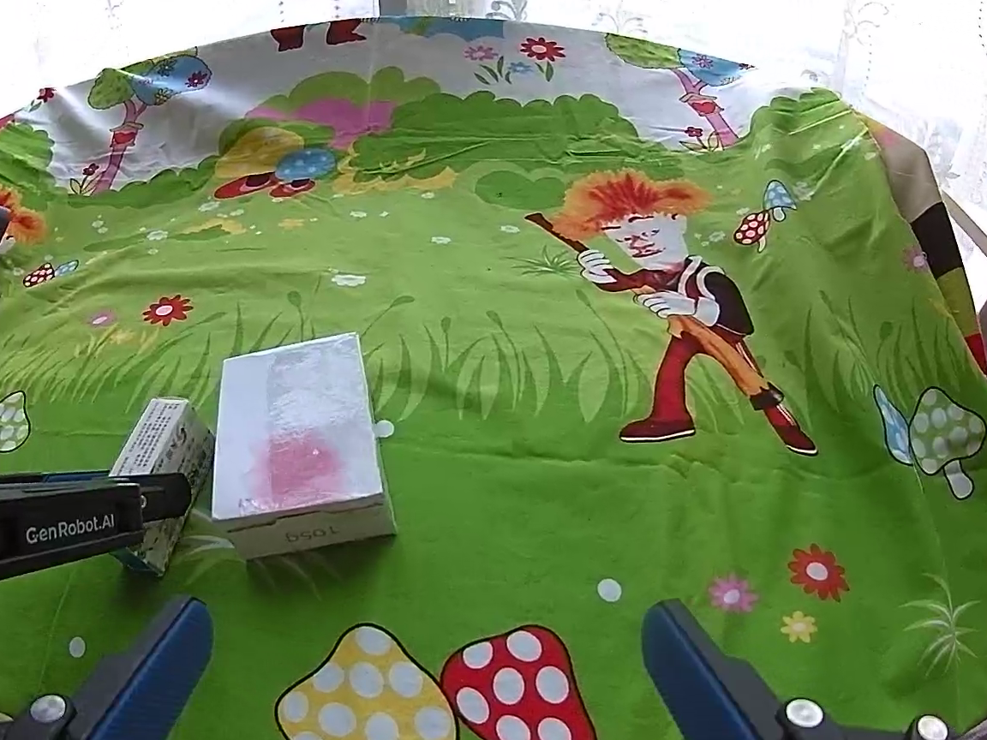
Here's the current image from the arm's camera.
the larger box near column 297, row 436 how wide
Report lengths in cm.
6.5 cm
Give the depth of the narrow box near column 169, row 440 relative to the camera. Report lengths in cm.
20.6 cm
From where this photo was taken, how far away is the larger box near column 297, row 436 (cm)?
20.2 cm
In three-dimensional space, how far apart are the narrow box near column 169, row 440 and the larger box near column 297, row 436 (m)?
0.060 m
